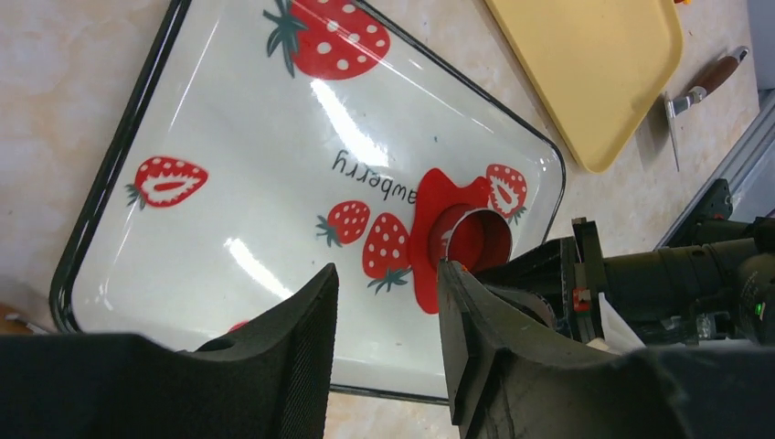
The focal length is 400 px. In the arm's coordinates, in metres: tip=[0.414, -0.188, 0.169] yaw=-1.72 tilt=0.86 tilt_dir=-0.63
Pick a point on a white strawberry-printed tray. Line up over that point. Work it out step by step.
White strawberry-printed tray: pixel (300, 110)
Going straight down, the gripper lands at: (295, 222)
Offset right in the image: about 0.005 m
Offset up in the image: about 0.078 m
Image right, in the arm's axes = (cos(yaw), sin(yaw)) = (cos(-1.72), sin(-1.72)) = (-0.149, -0.989)
Image up, in the arm's axes = (-sin(yaw), cos(yaw)) = (0.989, -0.149)
Move = offset right * image right + offset up * image up = 0.005 * (-0.149, -0.989) + 0.078 * (0.989, -0.149) = (0.076, -0.017) m
Target = tip + move = (0.414, -0.188) + (0.076, -0.017) = (0.490, -0.205) m
Distance to move = sqrt(0.076^2 + (-0.017)^2) = 0.078 m
Lined up before the move (within 0.02 m)? 0.078 >= 0.02, so no
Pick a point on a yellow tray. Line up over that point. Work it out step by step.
Yellow tray: pixel (599, 48)
Going straight down, the gripper lands at: (295, 222)
Offset right in the image: about 0.319 m
Offset up in the image: about 0.162 m
Image right, in the arm's axes = (cos(yaw), sin(yaw)) = (cos(-1.72), sin(-1.72)) = (-0.149, -0.989)
Image up, in the arm's axes = (-sin(yaw), cos(yaw)) = (0.989, -0.149)
Move = offset right * image right + offset up * image up = 0.319 * (-0.149, -0.989) + 0.162 * (0.989, -0.149) = (0.113, -0.340) m
Target = tip + move = (0.414, -0.188) + (0.113, -0.340) = (0.527, -0.528) m
Distance to move = sqrt(0.113^2 + (-0.340)^2) = 0.358 m
Lined up before the move (within 0.02 m)? 0.358 >= 0.02, so no
